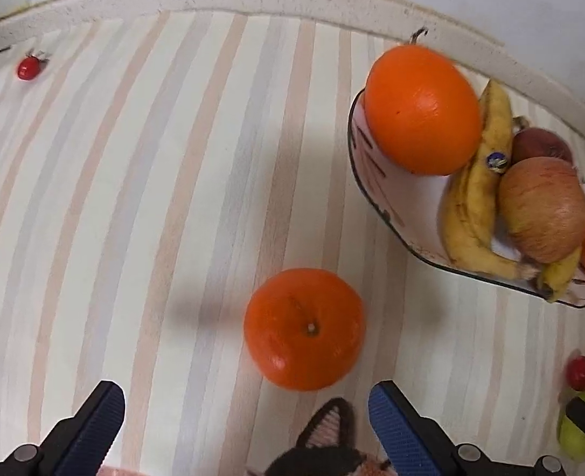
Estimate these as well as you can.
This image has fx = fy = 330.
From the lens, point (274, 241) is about 0.205 m away.
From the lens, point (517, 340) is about 0.205 m away.
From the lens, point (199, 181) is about 0.212 m away.
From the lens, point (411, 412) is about 0.088 m away.
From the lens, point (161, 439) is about 0.159 m away.
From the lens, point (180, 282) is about 0.191 m away.
